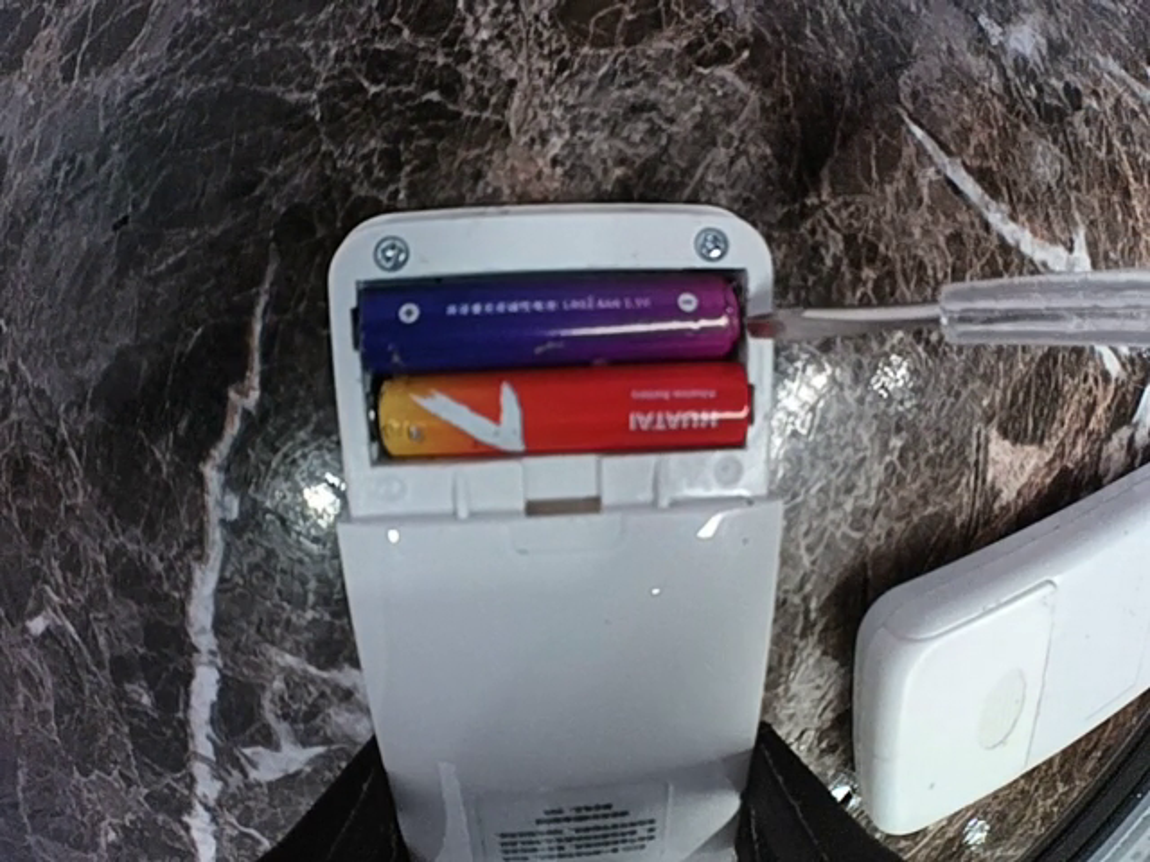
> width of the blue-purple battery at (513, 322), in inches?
0.4 in
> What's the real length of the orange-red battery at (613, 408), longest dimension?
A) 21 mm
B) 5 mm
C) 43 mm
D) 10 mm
C
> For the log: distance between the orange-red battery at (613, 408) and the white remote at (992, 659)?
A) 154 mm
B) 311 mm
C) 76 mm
C
